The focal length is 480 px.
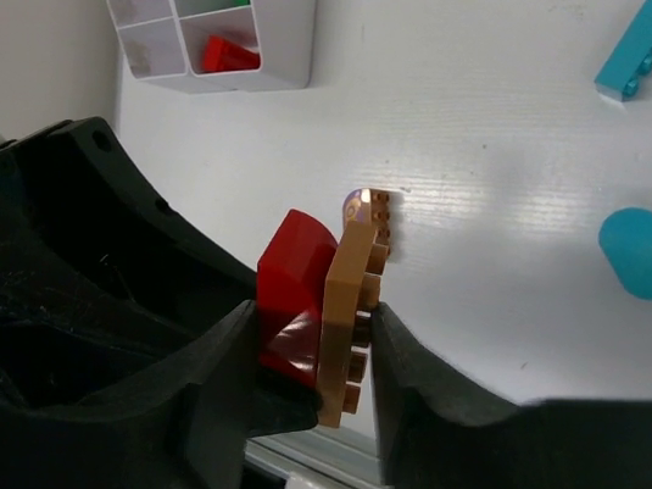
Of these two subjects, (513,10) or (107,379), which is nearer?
(107,379)

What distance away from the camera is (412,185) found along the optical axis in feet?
1.39

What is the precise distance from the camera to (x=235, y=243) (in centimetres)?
54.4

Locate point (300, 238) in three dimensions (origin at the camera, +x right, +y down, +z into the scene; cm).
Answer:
(-0.8, -0.2, 14.4)

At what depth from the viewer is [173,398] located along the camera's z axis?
7.5cm

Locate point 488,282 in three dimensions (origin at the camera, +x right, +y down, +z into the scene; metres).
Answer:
(0.133, 0.031, 0.391)

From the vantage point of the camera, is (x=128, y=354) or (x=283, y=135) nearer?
(x=128, y=354)

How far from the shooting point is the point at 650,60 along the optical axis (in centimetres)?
30.3

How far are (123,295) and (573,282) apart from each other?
0.32 m

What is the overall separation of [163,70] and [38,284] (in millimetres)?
478

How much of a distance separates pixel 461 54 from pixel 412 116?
0.208 feet

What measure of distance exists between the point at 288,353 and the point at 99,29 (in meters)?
0.69

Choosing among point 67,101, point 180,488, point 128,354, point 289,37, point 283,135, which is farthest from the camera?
point 67,101

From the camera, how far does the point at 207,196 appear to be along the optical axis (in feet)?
1.86

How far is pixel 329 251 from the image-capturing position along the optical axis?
0.493ft

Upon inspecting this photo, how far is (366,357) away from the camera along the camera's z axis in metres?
0.15

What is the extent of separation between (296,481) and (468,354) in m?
0.24

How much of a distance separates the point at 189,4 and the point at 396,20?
0.20m

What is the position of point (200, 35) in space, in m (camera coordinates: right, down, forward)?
(-0.122, -0.203, 0.467)

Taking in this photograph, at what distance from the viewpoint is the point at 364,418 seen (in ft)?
1.51

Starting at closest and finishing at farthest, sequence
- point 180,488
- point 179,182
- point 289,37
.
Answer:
point 180,488 → point 289,37 → point 179,182

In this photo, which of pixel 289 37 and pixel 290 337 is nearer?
pixel 290 337

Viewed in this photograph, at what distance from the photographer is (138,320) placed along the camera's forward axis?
14.0cm
